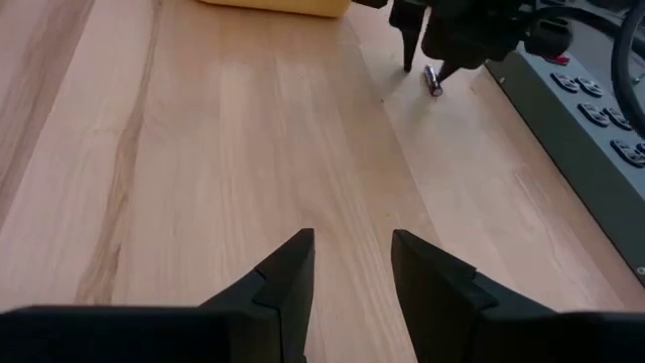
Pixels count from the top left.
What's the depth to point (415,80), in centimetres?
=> ~33.8 centimetres.
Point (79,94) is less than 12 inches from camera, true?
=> Yes.
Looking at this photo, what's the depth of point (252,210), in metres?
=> ~0.191 metres.
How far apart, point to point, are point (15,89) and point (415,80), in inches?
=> ~12.5 inches.
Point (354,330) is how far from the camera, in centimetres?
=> ~16.8 centimetres.
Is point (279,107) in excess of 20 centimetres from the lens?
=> Yes.
